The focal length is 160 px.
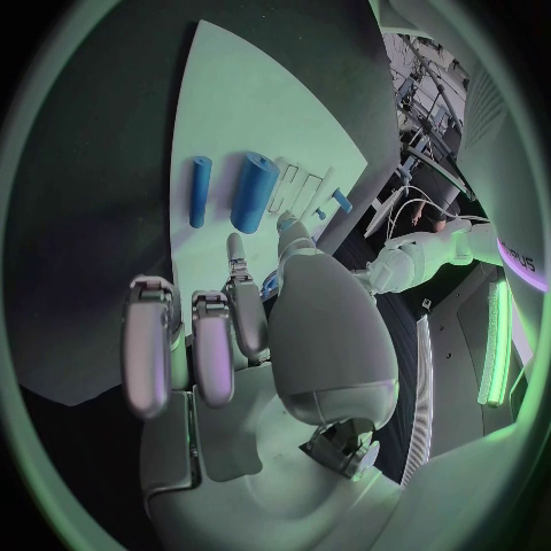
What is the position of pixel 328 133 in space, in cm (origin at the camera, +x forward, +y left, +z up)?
(16.2, -7.5, 14.7)

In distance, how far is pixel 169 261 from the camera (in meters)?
0.148

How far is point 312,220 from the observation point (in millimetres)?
306

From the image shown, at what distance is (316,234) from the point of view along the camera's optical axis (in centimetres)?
39.0

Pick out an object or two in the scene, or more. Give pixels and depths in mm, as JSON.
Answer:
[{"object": "thick cylinder", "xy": [254, 191], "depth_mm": 126}]

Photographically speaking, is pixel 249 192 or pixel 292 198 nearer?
pixel 249 192

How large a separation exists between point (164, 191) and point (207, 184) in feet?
0.124

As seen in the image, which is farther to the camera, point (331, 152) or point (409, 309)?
point (409, 309)

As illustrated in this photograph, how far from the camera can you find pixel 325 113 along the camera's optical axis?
13.5 centimetres

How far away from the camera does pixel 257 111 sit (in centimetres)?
10.0

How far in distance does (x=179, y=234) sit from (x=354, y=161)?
1.022ft

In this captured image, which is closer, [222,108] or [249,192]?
[222,108]

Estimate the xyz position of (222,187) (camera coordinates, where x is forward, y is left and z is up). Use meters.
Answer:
(0.133, 0.047, 0.066)

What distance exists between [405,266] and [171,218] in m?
0.450

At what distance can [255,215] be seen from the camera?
14.3 cm

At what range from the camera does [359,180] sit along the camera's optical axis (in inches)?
13.14

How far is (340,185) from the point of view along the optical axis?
0.901 ft

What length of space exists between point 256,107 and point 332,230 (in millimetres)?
429
